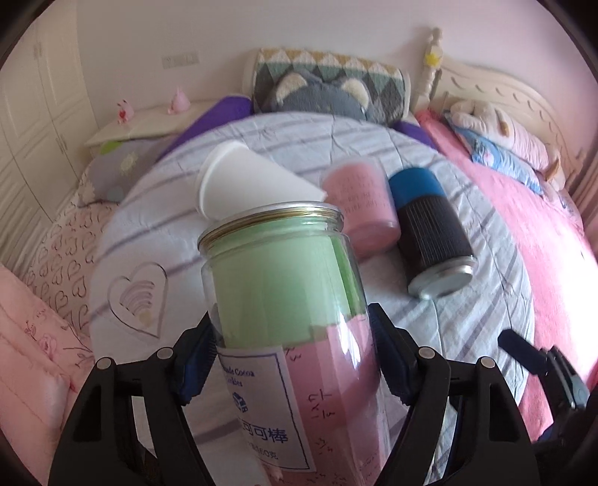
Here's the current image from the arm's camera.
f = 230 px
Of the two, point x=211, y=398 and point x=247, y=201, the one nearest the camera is point x=211, y=398.
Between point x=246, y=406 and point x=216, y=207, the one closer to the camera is point x=246, y=406.
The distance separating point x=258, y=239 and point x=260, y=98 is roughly 102.0 cm.
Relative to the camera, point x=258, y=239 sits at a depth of 7.7 cm.
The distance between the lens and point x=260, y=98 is 85.5 cm.
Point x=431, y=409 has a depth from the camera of 4.6 cm.
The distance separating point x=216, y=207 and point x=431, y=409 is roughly 18.3 cm.
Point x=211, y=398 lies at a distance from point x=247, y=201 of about 14.3 cm.
